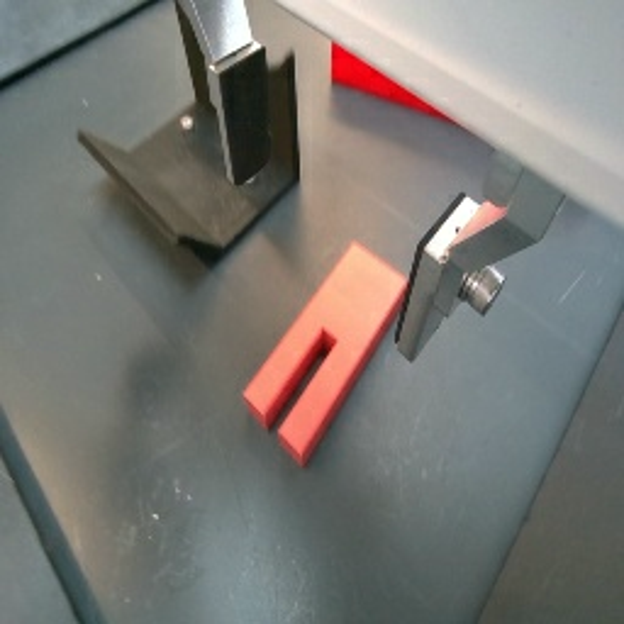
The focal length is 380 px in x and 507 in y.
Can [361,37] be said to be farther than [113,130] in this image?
No

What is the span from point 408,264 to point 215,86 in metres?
0.152

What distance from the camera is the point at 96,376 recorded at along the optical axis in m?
0.224

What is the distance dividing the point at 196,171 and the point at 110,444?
0.160 m

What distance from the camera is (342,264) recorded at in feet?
0.765

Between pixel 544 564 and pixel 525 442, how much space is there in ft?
0.169

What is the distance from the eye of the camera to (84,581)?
0.177m

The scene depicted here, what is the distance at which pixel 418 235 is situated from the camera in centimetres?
26.2

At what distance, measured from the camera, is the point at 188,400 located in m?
0.215

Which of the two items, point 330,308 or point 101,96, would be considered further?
point 101,96

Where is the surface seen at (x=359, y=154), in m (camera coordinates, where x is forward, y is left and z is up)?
(0.301, -0.043, 0.094)

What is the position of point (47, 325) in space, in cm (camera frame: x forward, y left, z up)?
(24.2, 16.5, -0.6)

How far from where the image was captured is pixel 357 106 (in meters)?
0.329

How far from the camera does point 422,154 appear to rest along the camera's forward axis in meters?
0.298

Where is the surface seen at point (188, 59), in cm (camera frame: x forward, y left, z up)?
(30.8, 9.5, 15.5)

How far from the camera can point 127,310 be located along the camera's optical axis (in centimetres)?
24.4

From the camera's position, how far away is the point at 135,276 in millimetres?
257

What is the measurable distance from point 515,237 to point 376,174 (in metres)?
0.215

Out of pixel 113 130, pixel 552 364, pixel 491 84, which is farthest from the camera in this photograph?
pixel 113 130

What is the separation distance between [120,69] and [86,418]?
28.3 cm

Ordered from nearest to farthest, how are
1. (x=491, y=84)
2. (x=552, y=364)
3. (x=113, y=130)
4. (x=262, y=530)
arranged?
(x=491, y=84) < (x=262, y=530) < (x=552, y=364) < (x=113, y=130)

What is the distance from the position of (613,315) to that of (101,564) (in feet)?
0.985

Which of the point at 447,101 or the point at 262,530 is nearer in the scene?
the point at 447,101
